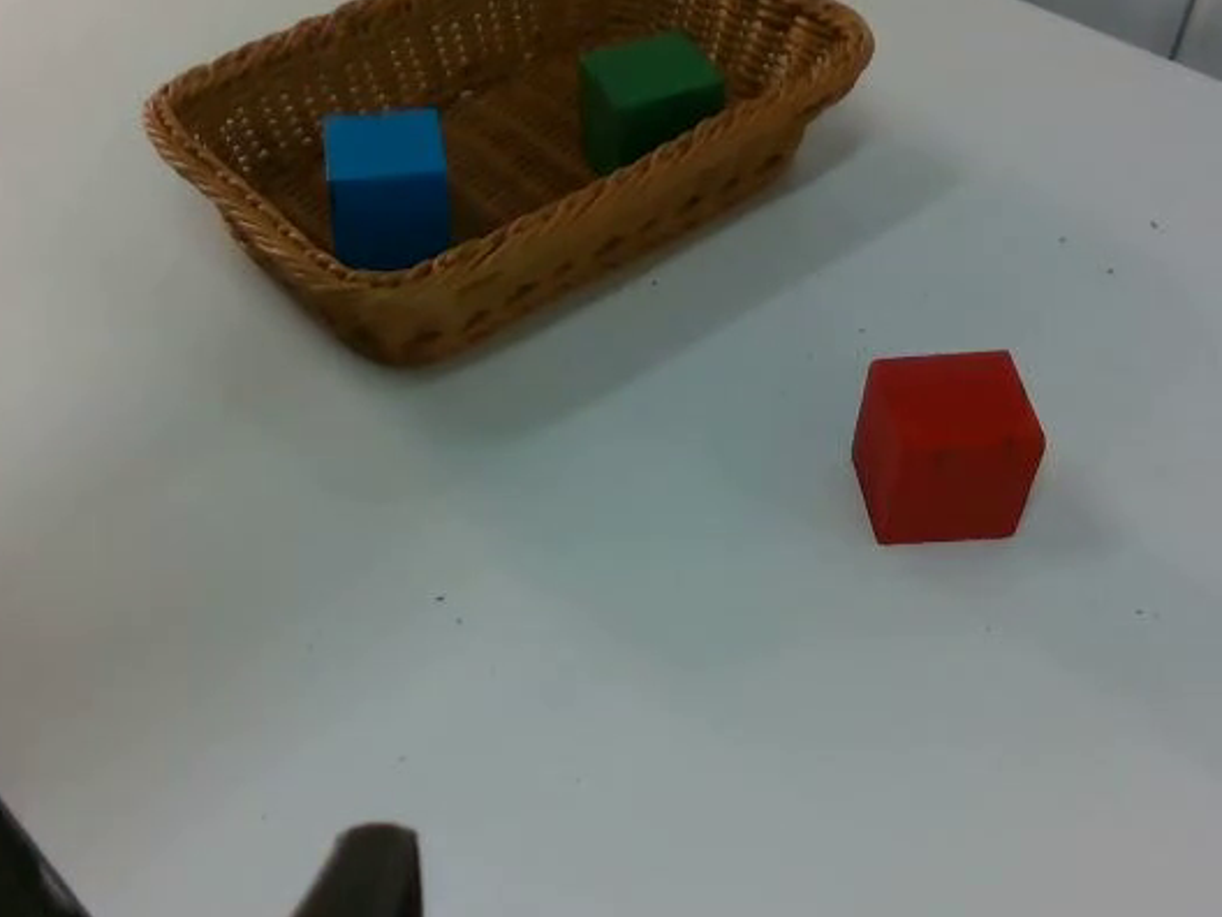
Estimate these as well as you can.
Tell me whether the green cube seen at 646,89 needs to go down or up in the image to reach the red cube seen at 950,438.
Down

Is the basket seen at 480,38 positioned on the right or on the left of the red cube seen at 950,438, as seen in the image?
Left

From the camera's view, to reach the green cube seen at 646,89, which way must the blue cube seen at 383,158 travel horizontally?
Right

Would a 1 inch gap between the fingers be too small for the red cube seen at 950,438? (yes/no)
Yes

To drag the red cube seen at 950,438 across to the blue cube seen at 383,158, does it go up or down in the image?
Up

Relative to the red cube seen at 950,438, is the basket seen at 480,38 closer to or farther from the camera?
Farther

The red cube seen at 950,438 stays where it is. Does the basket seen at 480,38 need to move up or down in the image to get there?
Down

